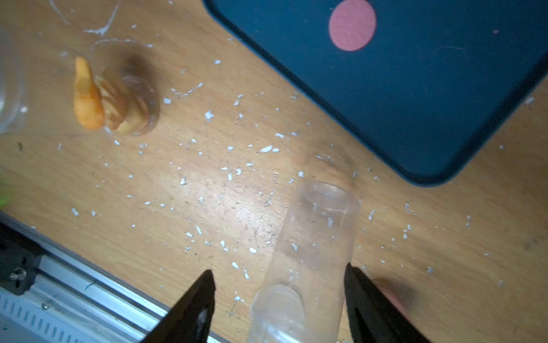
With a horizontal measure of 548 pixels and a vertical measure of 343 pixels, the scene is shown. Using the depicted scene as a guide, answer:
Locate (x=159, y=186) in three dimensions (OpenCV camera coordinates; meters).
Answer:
(-0.141, 0.018, 0.229)

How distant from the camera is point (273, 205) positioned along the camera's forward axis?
22.0cm

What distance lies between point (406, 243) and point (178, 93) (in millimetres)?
296

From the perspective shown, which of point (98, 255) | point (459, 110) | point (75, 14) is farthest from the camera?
point (98, 255)

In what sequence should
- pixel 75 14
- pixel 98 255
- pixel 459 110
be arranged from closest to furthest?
pixel 459 110 < pixel 75 14 < pixel 98 255

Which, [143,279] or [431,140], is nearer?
[431,140]

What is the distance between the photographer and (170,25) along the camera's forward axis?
203 millimetres

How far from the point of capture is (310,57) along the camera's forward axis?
193 millimetres

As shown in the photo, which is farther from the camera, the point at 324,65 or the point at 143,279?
the point at 143,279

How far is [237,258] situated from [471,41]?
318 millimetres

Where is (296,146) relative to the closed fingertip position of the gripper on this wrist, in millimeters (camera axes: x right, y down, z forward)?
(20, -74, 114)

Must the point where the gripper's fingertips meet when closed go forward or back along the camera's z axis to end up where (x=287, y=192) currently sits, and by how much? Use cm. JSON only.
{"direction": "forward", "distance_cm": 12.1}

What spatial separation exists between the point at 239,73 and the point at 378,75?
0.464 ft

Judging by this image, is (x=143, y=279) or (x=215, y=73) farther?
(x=143, y=279)

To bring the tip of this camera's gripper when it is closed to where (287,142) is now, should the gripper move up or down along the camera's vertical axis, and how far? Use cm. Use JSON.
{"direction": "up", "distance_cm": 7.8}

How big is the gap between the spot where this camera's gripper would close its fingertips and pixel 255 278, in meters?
0.159

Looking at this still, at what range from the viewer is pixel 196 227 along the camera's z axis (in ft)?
0.762

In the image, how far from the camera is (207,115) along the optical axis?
0.213 metres

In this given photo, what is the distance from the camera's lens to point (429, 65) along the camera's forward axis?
0.606ft

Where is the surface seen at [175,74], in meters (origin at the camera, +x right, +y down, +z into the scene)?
(-0.112, -0.097, 0.210)

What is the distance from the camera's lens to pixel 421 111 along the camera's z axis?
191 millimetres

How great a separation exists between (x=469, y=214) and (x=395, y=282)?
10.4 centimetres

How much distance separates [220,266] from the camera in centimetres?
23.6

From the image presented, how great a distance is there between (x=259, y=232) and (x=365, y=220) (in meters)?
0.120

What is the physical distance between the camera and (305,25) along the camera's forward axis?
7.44 inches

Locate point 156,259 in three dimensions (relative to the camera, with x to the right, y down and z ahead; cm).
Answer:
(-15.4, 10.5, 24.3)

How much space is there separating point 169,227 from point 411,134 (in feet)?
0.948
